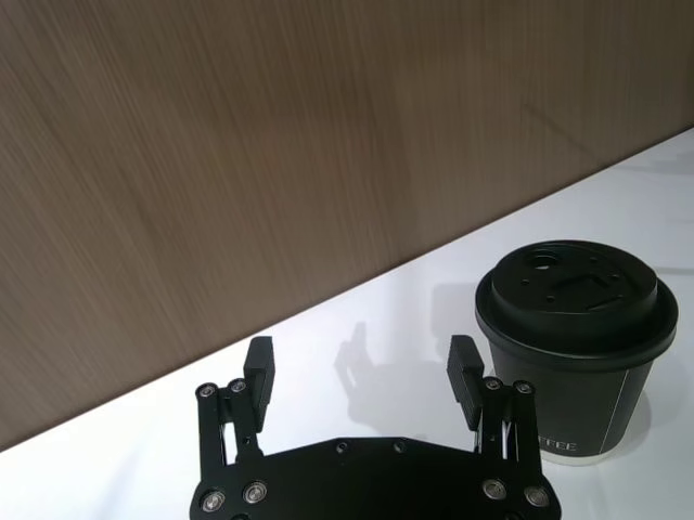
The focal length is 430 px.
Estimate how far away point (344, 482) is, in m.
0.12
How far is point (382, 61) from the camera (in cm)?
36.3
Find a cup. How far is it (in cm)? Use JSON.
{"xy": [569, 347], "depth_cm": 18.4}
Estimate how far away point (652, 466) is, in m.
0.23
